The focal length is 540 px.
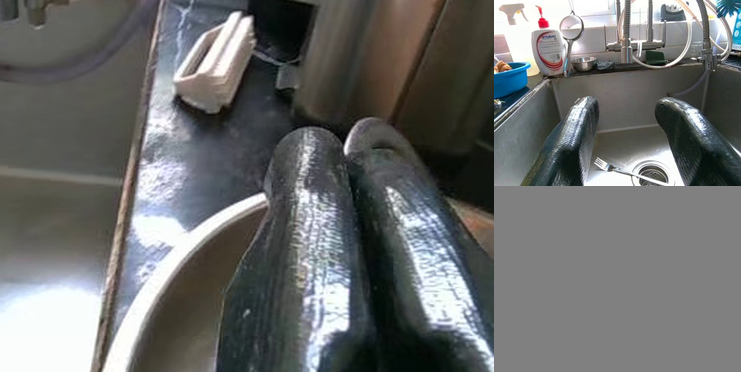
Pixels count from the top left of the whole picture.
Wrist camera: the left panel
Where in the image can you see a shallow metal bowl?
(162, 331)

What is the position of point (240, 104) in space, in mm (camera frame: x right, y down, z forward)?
(-4, -49, 311)

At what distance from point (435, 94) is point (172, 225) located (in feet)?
0.51

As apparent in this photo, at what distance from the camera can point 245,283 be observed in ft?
0.20

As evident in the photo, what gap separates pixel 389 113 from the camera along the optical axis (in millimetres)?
286

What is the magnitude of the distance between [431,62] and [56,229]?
0.39m

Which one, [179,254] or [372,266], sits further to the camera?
[179,254]

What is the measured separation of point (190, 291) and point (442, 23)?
177mm

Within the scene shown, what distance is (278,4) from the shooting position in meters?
0.37

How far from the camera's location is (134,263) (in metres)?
0.21

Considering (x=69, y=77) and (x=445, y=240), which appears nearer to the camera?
(x=445, y=240)

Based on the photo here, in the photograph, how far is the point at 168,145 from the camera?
0.28m

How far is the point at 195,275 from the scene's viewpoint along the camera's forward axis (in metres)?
0.18

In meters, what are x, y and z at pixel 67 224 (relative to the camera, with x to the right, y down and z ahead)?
(-0.173, 0.036, 0.526)

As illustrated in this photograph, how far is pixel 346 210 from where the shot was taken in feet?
0.22

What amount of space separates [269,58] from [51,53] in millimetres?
221

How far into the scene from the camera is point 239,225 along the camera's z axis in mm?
198

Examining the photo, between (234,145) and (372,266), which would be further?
(234,145)
